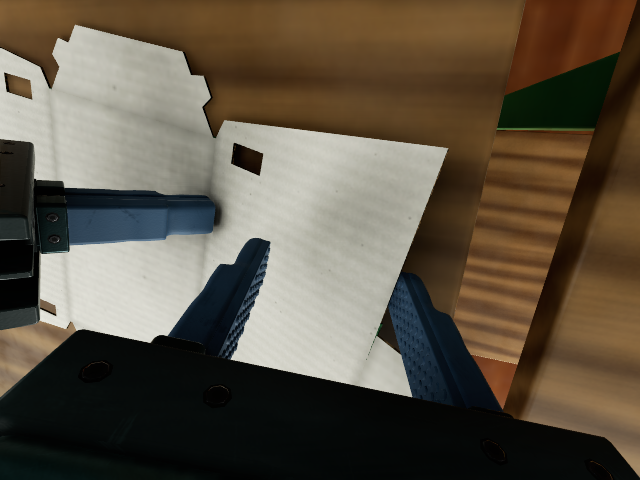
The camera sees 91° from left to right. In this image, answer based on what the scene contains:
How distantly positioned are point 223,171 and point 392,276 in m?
0.120

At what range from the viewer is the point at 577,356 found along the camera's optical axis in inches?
6.93

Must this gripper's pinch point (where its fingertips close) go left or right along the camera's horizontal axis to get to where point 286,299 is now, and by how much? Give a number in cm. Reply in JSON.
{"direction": "left", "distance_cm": 2.5}

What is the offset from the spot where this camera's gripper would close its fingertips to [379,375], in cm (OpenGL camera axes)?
(2.5, -5.4, -1.1)

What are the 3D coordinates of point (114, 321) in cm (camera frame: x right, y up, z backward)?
(-17.9, -7.1, -27.5)

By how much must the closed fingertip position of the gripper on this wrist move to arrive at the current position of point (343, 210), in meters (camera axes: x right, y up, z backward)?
(0.006, 0.031, -0.003)

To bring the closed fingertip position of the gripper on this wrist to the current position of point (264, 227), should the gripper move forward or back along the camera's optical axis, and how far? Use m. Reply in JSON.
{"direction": "forward", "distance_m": 0.034}

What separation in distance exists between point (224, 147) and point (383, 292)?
12.6 cm

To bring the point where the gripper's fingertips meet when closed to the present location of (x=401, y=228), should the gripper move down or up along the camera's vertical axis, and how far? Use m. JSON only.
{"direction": "up", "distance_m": 0.021}

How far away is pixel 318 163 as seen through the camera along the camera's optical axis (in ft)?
0.514

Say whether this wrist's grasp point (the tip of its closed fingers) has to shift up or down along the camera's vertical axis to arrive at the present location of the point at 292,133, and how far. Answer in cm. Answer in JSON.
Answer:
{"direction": "up", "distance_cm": 7.1}

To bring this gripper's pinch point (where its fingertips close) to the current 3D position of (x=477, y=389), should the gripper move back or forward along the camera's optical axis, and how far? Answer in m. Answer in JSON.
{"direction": "back", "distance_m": 0.064}

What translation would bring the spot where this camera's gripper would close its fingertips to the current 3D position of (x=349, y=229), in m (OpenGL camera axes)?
(0.009, 0.021, -0.003)

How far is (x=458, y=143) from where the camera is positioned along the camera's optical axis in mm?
159

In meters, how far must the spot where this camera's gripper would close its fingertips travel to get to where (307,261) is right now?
0.025

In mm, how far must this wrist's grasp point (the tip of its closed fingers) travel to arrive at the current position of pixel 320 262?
18

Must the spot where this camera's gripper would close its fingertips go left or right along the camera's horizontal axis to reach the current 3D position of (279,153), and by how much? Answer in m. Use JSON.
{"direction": "left", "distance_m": 0.027}

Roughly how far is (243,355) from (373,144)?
0.168 metres

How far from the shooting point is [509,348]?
2.585 ft

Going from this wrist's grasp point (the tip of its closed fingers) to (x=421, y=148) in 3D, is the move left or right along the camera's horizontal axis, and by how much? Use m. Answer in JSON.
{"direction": "right", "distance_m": 0.036}
